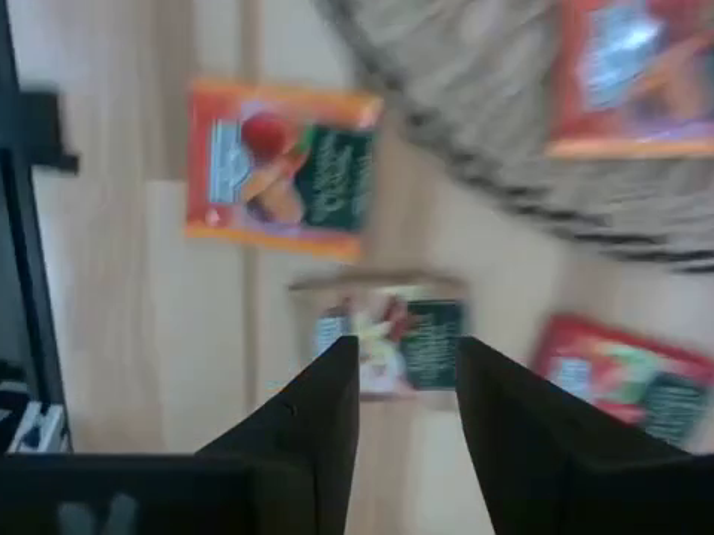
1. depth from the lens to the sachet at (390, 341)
Somewhere near 21.3 cm.
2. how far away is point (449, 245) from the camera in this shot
19.8 cm.
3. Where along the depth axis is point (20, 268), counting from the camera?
Close to 23.0 cm.
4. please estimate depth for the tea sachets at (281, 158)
About 19.4 cm from the camera.
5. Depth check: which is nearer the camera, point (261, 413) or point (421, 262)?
I'd say point (261, 413).
